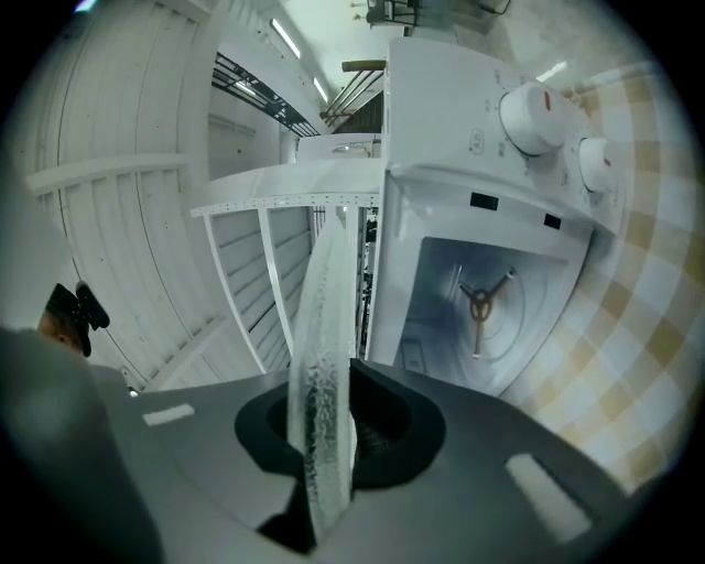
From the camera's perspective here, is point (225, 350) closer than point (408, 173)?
No

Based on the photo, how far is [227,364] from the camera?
2.042 m

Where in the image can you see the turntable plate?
(322, 297)

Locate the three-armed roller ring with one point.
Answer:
[485,303]

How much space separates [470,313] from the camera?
29.7cm

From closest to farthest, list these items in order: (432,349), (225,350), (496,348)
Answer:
(496,348), (432,349), (225,350)

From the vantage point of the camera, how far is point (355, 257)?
0.731 meters

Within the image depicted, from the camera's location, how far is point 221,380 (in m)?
1.897

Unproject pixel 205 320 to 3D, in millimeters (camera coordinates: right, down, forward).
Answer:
(-1841, 508, 1699)

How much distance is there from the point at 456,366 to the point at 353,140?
334.7cm

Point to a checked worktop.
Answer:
[639, 286]

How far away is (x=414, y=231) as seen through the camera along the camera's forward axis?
11.6 cm

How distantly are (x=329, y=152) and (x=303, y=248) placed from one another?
8.115ft

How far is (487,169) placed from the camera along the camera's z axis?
6.8 centimetres

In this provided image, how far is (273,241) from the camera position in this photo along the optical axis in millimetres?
779

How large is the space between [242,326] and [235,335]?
4.951 feet

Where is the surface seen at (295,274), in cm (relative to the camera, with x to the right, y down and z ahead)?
(-38.6, -3.7, 114.9)

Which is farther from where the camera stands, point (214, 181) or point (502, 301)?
point (214, 181)

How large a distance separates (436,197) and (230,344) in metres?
2.948

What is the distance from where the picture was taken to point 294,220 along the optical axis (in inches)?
40.76
